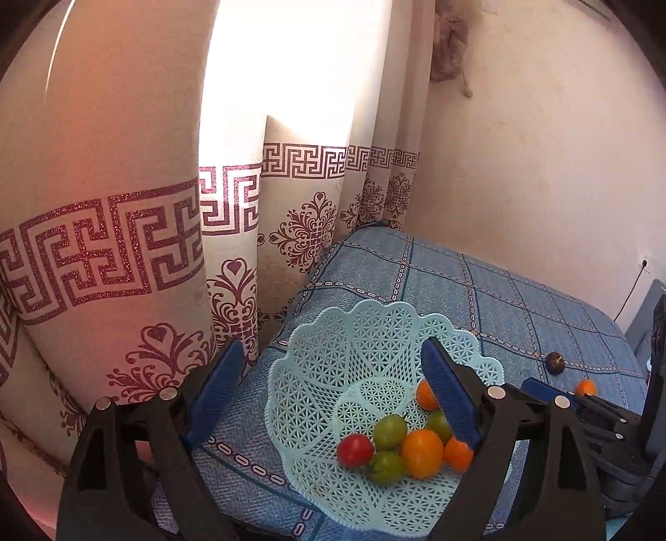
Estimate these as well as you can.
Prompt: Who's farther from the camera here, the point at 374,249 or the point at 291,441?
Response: point at 374,249

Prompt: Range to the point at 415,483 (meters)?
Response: 0.144

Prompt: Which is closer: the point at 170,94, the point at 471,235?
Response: point at 170,94

